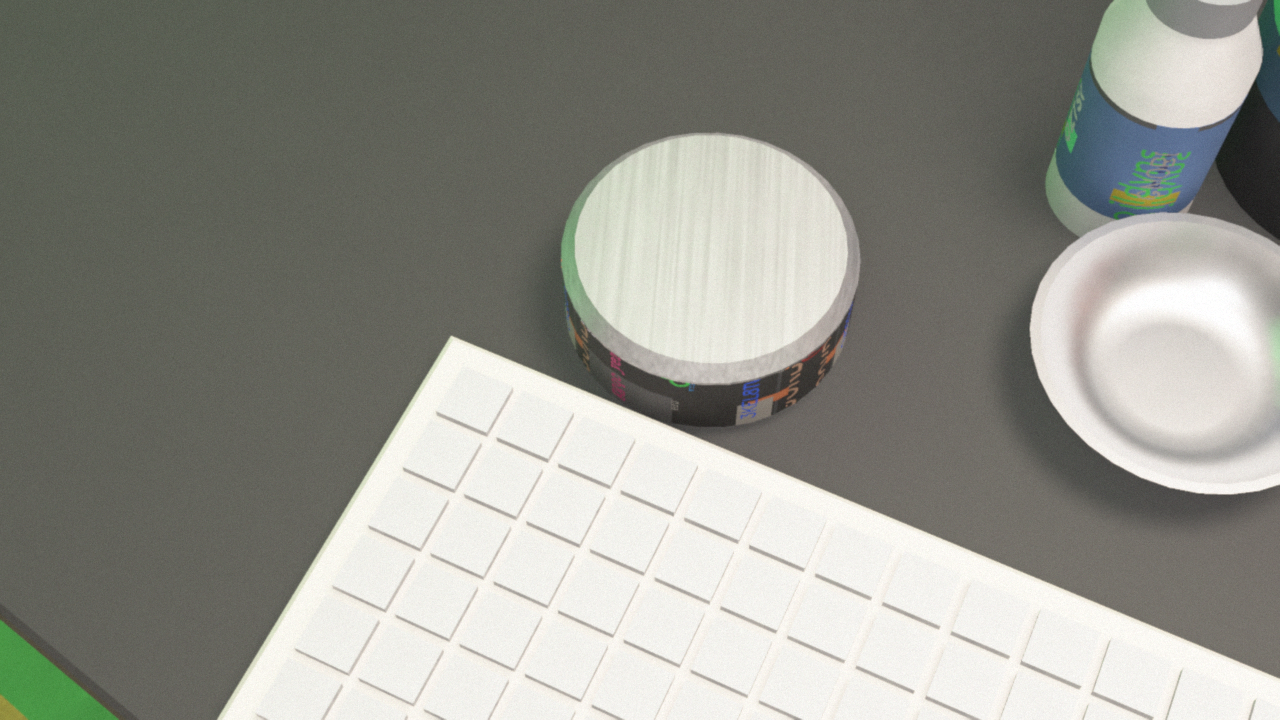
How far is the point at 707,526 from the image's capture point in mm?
435

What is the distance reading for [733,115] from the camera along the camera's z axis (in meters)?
0.53

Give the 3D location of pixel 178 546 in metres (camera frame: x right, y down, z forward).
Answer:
(-0.128, 0.052, 0.452)

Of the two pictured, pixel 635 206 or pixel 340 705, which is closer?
pixel 340 705

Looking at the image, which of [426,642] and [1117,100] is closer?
[426,642]

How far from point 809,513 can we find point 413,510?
0.11 m

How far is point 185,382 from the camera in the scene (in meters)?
0.48

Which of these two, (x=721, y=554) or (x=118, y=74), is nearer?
(x=721, y=554)

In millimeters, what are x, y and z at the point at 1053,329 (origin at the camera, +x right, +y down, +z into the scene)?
(119, -9, 470)

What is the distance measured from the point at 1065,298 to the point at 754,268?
0.10 meters

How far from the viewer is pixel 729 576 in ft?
1.42

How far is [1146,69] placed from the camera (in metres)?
0.44

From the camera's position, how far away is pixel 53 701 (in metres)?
0.93

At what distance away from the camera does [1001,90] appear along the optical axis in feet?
1.74

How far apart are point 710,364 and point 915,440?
0.07 m

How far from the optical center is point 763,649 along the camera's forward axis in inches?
16.47

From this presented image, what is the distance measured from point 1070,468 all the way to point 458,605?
177mm
